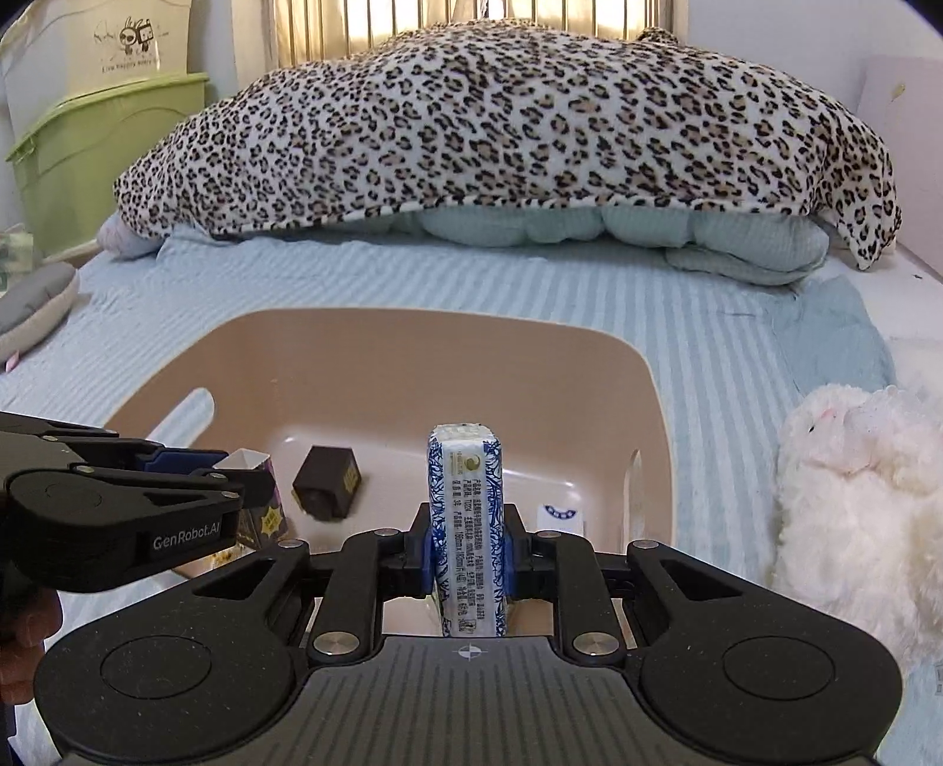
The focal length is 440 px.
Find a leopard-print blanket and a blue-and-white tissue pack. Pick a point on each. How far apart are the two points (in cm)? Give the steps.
Leopard-print blanket: at (501, 124), depth ≈ 51.1 cm
Blue-and-white tissue pack: at (466, 519), depth ≈ 10.6 cm
Offset in the image plane ≈ 42.6 cm
Depth offset = 51.1 - 10.6 = 40.5 cm
Straight-line distance = √(offset in the image plane² + depth offset²) = √(42.6² + 40.5²) = 58.8 cm
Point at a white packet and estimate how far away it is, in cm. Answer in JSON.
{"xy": [560, 516], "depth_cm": 27.1}
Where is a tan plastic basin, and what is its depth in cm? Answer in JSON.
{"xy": [413, 354], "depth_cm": 28.8}
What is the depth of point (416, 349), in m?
0.29
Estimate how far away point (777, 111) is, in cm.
38.3
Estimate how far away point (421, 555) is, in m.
0.10
